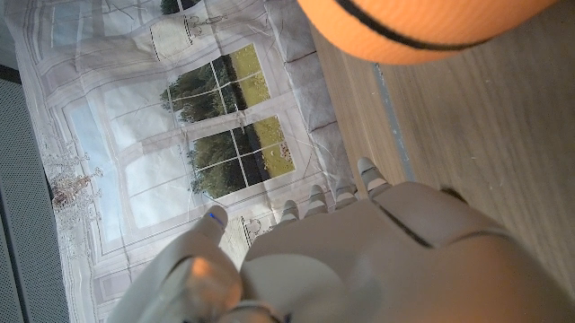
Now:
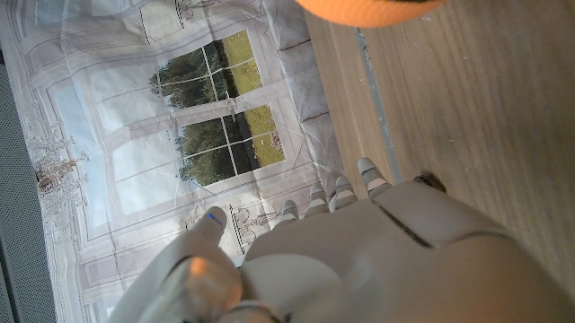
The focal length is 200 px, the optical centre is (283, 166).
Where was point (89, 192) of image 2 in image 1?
[103, 207]
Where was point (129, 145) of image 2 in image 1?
[142, 160]
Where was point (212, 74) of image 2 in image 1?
[221, 88]
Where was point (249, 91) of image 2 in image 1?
[257, 103]
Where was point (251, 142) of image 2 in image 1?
[260, 153]
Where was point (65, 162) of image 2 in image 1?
[79, 178]
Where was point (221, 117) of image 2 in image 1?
[231, 130]
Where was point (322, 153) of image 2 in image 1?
[332, 163]
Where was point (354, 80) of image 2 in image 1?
[365, 93]
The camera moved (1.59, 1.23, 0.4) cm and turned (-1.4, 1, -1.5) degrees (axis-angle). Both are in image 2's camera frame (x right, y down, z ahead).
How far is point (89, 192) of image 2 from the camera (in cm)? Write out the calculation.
Match in image 1: (103, 207)
Lens distortion: small
Without the rotation = (103, 207) rotated by (1.4, -1, 1.5) degrees = (96, 198)
Parallax in x = 96 - 89 = 7 px, too small to triangulate
Estimated depth ≈ 52.5 cm
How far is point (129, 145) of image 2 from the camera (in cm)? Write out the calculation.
Match in image 1: (142, 160)
Lens distortion: small
Without the rotation = (142, 160) rotated by (1.4, -1, 1.5) degrees = (137, 151)
Parallax in x = 137 - 129 = 8 px, too small to triangulate
Estimated depth ≈ 48.0 cm
